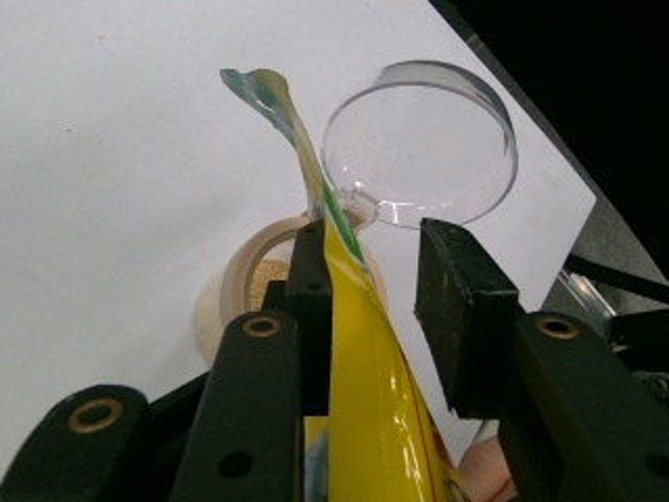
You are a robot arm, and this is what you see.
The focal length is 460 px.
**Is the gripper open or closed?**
It is open.

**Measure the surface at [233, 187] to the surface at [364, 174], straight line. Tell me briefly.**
Roughly 128 mm in a straight line.

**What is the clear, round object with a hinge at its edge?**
It is the transparent lid of a container, flipped open.

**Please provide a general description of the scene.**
A black gripper is positioned over a white table, with a shiny yellow packet between its jaws. Behind it is a round, beige-rimmed container holding tan granular contents, with its clear lid open. Part of a person's hand is visible near the bottom of the view.

